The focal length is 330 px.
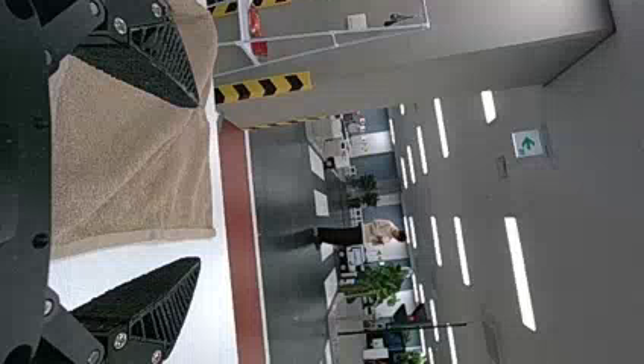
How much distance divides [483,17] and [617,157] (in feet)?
4.08

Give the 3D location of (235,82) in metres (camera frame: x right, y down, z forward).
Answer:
(-0.630, -0.682, 2.286)

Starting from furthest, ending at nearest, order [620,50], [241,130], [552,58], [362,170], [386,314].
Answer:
[362,170], [386,314], [241,130], [552,58], [620,50]

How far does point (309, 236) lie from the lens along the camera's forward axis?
5.68 m

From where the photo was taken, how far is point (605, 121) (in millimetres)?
2168

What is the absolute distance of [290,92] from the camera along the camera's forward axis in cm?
238.1

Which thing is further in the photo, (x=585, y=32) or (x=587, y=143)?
(x=587, y=143)

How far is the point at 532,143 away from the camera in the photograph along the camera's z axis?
286.8 centimetres

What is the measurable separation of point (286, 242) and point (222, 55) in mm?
2580

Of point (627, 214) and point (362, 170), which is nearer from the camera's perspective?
point (627, 214)

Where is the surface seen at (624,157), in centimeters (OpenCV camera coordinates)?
(186.3, -14.8, 204.3)

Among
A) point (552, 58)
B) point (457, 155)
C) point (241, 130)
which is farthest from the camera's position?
point (457, 155)

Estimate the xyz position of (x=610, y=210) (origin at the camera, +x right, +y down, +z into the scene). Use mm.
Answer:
(1934, 202, 2233)

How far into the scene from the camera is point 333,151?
9.10m

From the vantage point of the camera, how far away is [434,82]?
8.233ft

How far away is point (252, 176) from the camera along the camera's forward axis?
334.8cm

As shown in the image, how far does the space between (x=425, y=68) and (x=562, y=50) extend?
90.8cm

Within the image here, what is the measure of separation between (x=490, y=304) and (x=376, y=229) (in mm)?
2142

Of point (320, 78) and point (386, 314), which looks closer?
point (320, 78)

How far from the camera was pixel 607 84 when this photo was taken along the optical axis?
2.11 meters

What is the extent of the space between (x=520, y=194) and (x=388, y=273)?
6021 millimetres

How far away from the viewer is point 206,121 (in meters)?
0.57

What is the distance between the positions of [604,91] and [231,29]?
2.55m
